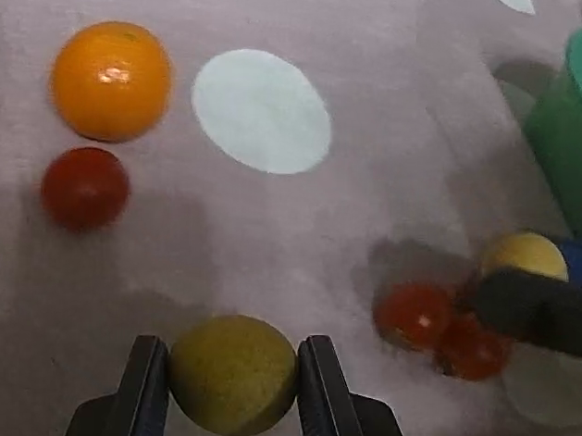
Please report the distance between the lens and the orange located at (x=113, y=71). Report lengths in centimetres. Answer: I'd estimate 19.7 centimetres.
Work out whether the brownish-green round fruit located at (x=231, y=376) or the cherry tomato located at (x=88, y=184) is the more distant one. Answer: That's the cherry tomato.
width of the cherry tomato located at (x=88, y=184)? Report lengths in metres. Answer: 0.030 metres wide.
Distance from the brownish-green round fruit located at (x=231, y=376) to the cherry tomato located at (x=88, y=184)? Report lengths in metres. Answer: About 0.100 metres.
